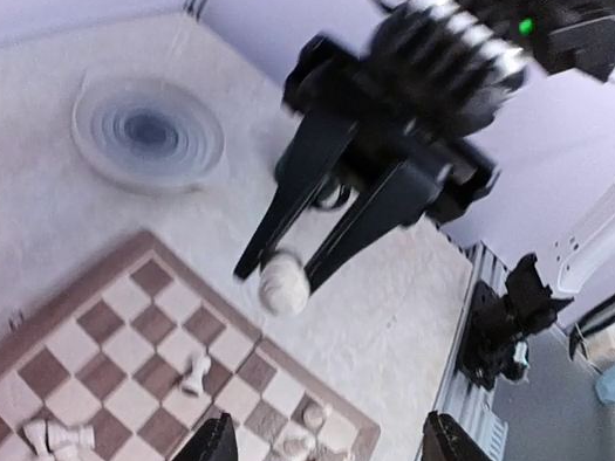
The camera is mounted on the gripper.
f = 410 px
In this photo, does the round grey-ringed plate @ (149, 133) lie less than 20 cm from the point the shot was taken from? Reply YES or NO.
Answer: NO
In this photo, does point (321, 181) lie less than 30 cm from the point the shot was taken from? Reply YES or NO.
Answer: YES
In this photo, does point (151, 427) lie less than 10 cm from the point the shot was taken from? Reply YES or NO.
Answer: NO
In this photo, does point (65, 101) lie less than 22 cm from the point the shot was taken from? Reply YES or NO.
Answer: NO
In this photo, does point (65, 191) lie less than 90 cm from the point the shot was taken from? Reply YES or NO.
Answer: YES
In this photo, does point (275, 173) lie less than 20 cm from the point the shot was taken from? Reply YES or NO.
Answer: NO
